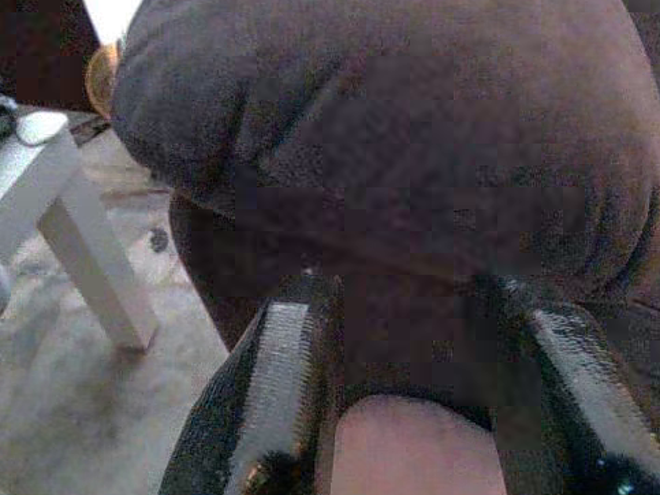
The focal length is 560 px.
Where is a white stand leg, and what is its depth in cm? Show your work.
Position in the image: (75, 229)
Edge pixels: (74, 281), (122, 252)
Size in the image = sqrt((122 - 74)^2 + (281 - 252)^2) = 56 px
Physical size ≈ 6.7 cm
Distance from the camera = focal length * physical size / size in the image = 560 * 6.7 / 56 = 67.0 cm
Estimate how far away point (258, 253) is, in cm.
31.3
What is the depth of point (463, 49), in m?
0.21
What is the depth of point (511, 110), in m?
0.21
